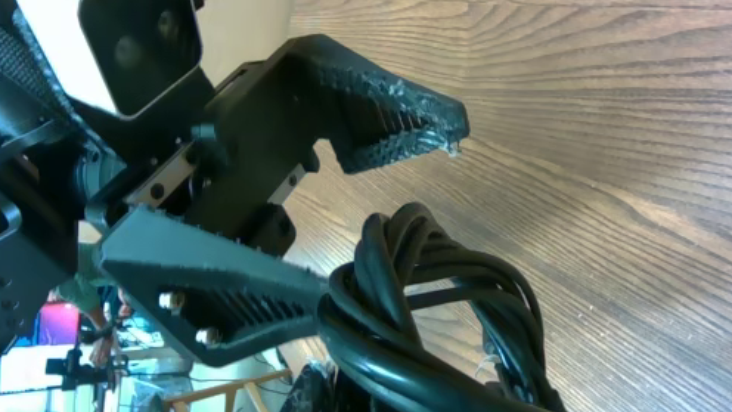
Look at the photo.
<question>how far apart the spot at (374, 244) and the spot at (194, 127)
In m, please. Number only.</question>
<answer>0.117</answer>
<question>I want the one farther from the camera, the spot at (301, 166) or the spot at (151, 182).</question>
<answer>spot at (301, 166)</answer>
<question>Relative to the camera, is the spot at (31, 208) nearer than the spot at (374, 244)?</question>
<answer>no</answer>
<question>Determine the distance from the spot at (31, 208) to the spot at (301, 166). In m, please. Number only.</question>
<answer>0.124</answer>
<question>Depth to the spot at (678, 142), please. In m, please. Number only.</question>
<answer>0.305</answer>
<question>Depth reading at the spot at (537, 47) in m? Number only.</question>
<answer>0.404</answer>
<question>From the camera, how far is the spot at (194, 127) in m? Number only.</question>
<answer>0.182</answer>
